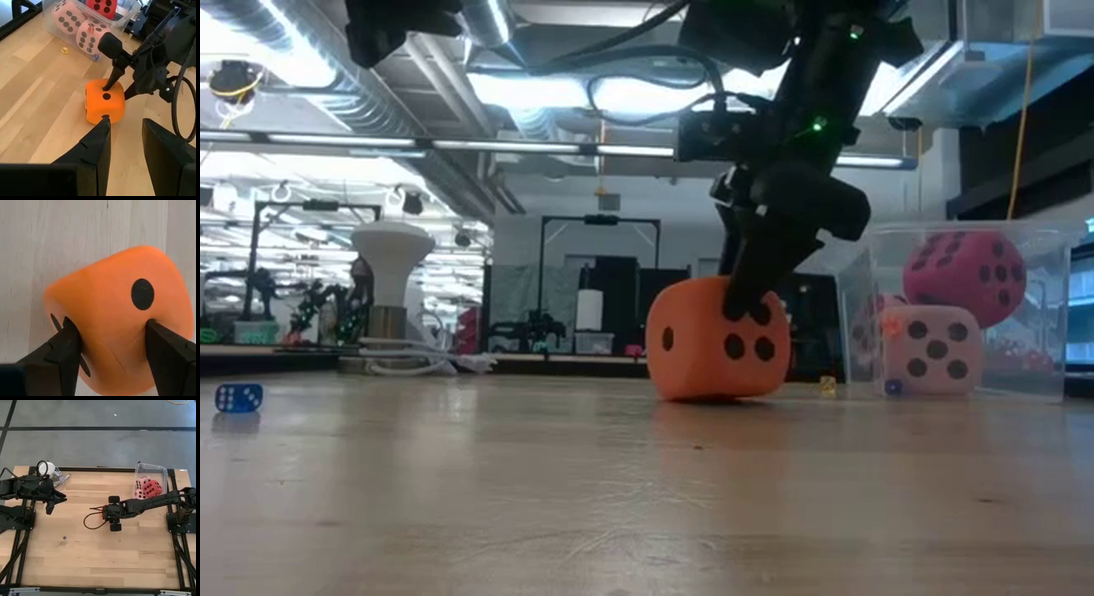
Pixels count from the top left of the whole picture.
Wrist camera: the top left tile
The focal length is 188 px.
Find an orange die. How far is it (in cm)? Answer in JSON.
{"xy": [105, 101], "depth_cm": 38.1}
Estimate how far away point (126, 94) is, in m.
0.405
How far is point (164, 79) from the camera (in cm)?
32.8
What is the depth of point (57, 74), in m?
0.491
